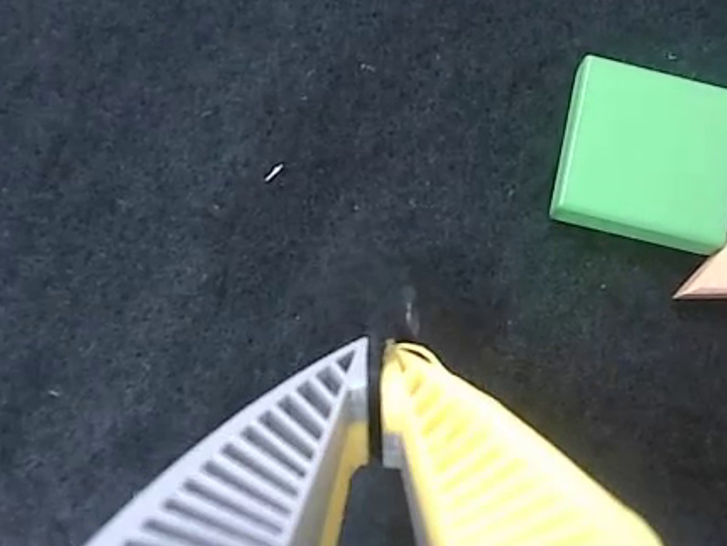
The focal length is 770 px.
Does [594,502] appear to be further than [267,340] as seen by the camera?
No

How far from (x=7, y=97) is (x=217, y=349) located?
0.231ft

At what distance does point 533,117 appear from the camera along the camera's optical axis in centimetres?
16.3

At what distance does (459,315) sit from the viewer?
0.508ft

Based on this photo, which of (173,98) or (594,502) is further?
(173,98)

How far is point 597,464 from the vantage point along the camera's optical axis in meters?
0.149

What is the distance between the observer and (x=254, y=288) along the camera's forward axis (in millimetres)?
157

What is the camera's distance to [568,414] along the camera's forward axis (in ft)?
0.494

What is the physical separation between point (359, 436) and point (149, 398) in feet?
0.171

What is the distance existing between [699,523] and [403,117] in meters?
0.100

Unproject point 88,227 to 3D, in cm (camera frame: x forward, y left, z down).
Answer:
(16.0, 5.6, -0.9)

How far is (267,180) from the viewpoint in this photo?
16.1cm

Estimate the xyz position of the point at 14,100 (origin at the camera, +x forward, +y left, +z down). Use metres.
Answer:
(0.167, 0.073, -0.036)

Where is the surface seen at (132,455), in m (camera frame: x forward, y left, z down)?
(0.151, 0.044, 0.035)

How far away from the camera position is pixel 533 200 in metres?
0.159

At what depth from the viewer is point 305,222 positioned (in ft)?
0.522

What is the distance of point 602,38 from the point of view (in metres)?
0.166

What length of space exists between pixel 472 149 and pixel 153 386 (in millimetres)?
80

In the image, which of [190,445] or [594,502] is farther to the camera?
[190,445]

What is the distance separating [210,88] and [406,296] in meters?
0.061

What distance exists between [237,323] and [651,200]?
8.6 centimetres
